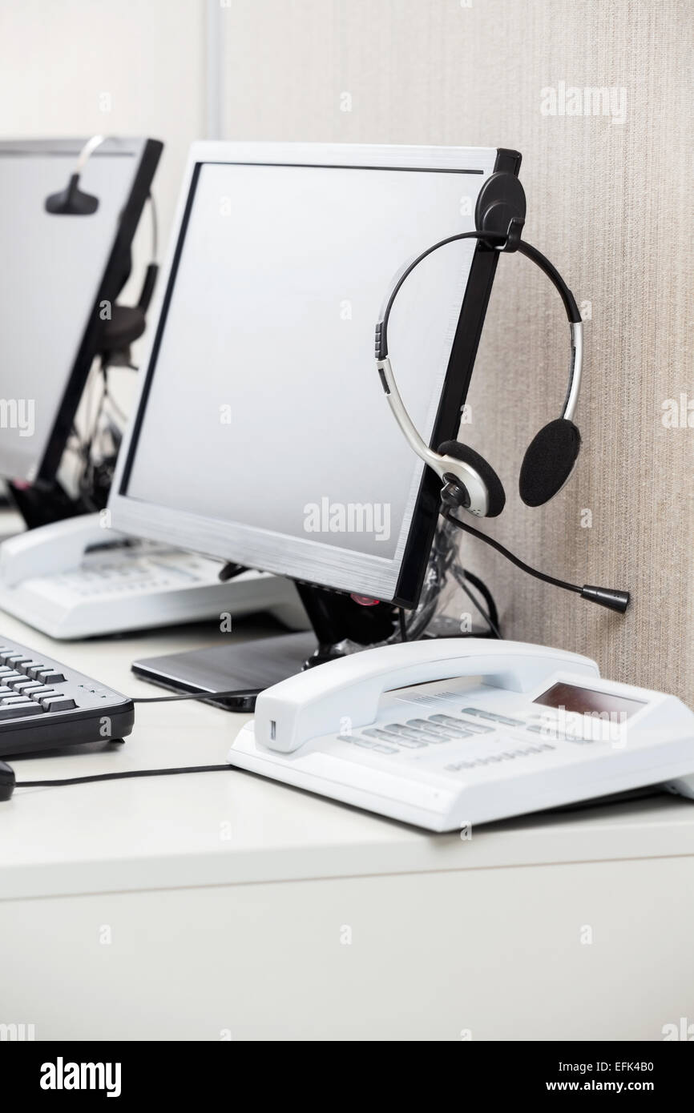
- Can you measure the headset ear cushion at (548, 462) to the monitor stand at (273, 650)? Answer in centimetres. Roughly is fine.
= 35
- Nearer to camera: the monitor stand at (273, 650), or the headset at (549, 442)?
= headset
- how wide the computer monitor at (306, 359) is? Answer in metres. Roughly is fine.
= 0.32
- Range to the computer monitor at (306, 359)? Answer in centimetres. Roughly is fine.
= 141
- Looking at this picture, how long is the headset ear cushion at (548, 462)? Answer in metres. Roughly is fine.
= 0.06
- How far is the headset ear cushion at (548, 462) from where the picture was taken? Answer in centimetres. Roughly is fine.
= 127
